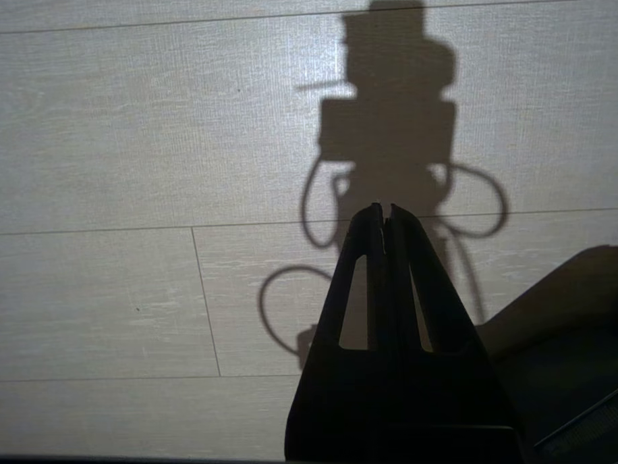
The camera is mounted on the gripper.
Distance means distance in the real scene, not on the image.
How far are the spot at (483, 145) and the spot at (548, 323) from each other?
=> 0.220 m
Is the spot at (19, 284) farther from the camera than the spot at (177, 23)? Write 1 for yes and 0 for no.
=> 1
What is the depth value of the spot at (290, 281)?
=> 0.483 m
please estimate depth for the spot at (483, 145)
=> 0.415 m
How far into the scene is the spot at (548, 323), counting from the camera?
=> 0.471 m
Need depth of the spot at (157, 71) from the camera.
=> 0.422 m
